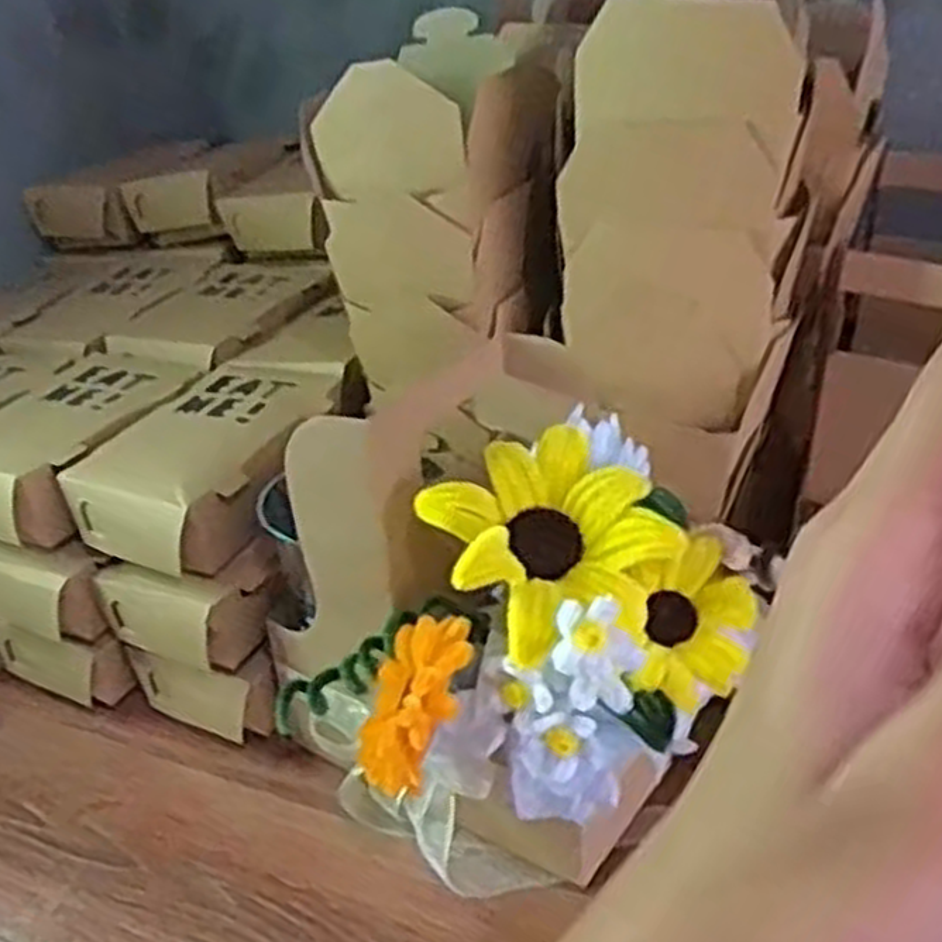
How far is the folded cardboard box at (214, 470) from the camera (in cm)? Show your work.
Edge pixels: (91, 549), (338, 380)
True size: about 16.5 cm
Size in the image = sqrt((338 - 91)^2 + (549 - 380)^2) = 299 px
Focal length: about 1080 px
Depth = focal length * true size / size in the image = 1080 * 16.5 / 299 = 59.6 cm
